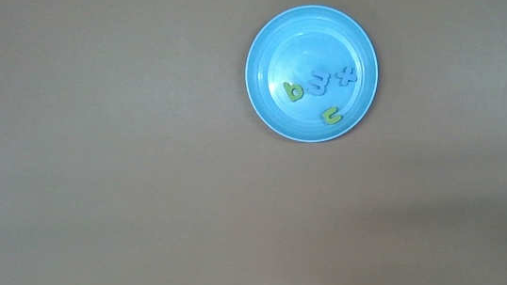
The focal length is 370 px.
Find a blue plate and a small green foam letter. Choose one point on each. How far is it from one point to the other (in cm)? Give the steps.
Blue plate: pixel (311, 70), depth ~ 56.6 cm
Small green foam letter: pixel (294, 90), depth ~ 57.1 cm
Offset in the image plane ~ 4.1 cm
Depth offset = 57.1 - 56.6 = 0.5 cm
Distance = sqrt(offset in the image plane**2 + depth offset**2) = sqrt(4.1**2 + 0.5**2) = 4.1 cm
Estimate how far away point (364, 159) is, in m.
0.59
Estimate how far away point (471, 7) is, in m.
0.55
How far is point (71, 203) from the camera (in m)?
0.63
